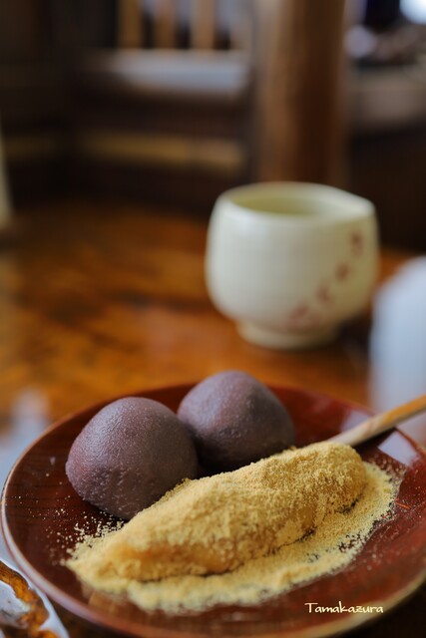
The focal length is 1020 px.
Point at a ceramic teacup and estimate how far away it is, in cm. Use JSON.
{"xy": [291, 260], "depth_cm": 50.0}
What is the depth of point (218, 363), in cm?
51.1
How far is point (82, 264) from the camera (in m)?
0.70
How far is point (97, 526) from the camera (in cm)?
32.2
